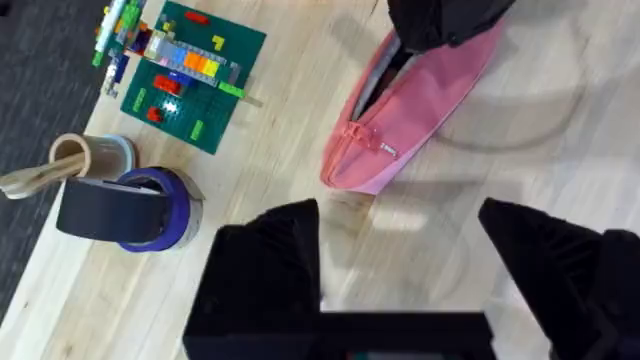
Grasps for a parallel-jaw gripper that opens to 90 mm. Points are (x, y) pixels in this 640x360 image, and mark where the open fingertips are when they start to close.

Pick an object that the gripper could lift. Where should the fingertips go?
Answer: [[107, 255], [111, 166]]

